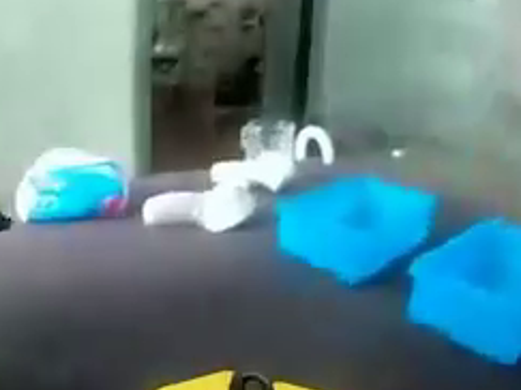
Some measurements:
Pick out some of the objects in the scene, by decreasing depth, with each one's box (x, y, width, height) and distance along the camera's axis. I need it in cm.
blue and white package: [15, 148, 114, 75]; 53.6 cm
blue plastic bin: [277, 176, 160, 109]; 51.0 cm

